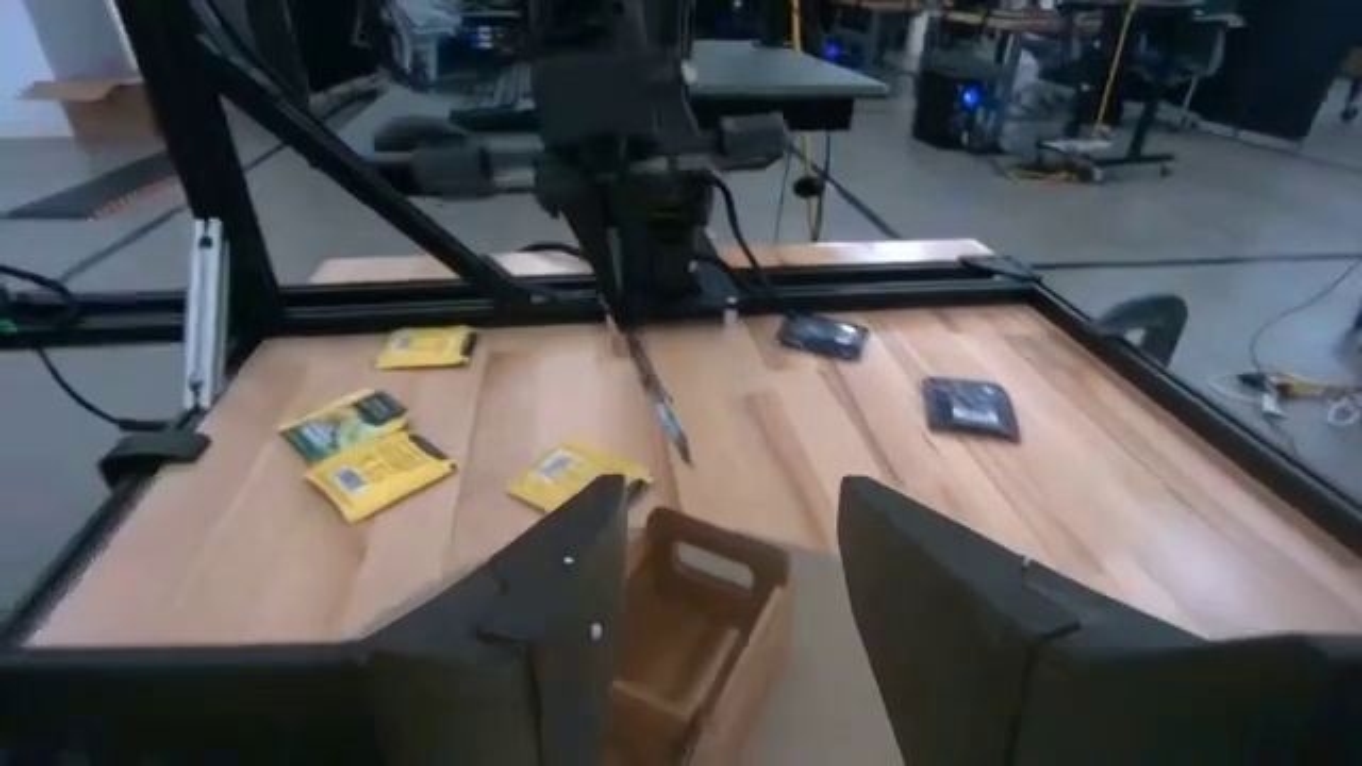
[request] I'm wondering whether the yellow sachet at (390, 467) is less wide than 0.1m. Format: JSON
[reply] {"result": true}
